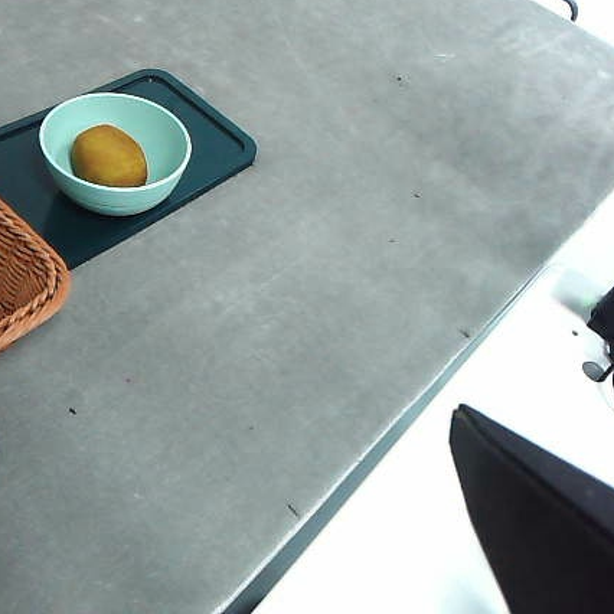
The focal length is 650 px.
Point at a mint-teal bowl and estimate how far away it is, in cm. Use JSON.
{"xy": [160, 185], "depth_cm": 52.0}
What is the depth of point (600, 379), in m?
0.532
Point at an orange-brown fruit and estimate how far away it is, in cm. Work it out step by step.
Location: (108, 154)
Edges: (71, 155), (144, 155)
Size in pixels = 144 - 71 = 73 px
Physical size ≈ 6.0 cm
Distance = focal length × physical size / size in pixels = 650 × 6.0 / 73 = 53.4 cm
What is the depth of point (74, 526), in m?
0.392
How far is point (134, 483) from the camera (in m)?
0.415
